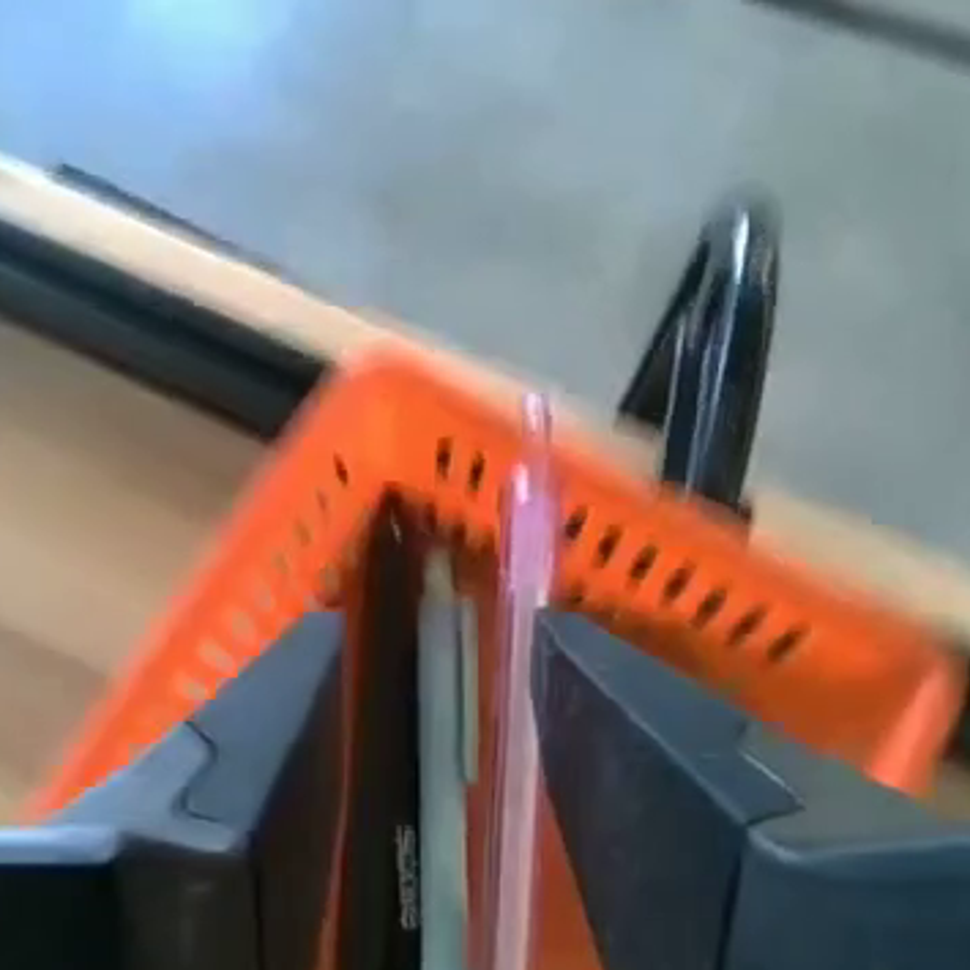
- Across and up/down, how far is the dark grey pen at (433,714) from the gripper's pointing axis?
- right: 0.003 m, then down: 0.049 m
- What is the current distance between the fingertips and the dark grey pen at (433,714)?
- 0.075 m
